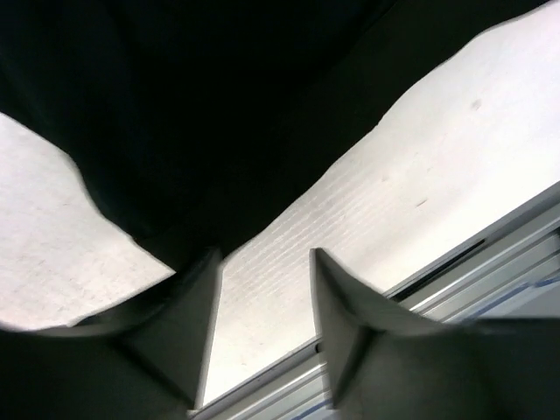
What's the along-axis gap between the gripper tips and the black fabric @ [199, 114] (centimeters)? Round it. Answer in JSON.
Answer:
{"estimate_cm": 3}
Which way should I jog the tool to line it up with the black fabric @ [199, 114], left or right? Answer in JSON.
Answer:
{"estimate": "left"}
